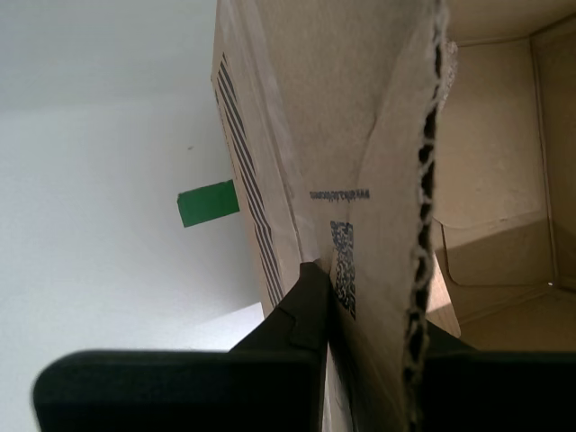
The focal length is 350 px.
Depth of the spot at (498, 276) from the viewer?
about 264 millimeters
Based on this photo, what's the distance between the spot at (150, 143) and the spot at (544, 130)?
about 262 millimeters
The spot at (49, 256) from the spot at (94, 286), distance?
about 27 millimeters
